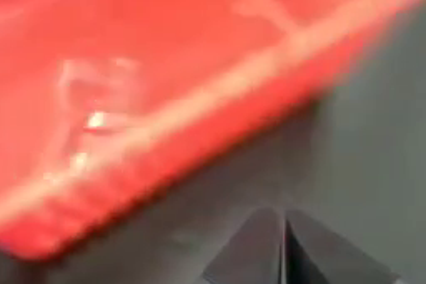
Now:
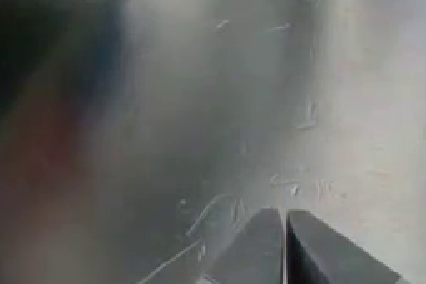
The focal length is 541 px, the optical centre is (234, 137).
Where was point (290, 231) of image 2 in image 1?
on the gripper
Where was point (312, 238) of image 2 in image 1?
on the gripper
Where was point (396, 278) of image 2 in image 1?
on the gripper
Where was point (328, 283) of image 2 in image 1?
on the gripper
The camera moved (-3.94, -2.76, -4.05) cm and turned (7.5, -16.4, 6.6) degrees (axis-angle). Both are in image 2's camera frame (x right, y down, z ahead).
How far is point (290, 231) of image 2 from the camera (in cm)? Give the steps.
Match in image 1: it moves with the camera, so can't triangulate
Depth by eye: about 9.3 cm
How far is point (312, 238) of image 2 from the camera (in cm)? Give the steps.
Match in image 1: it moves with the camera, so can't triangulate
Depth by eye: about 8.9 cm
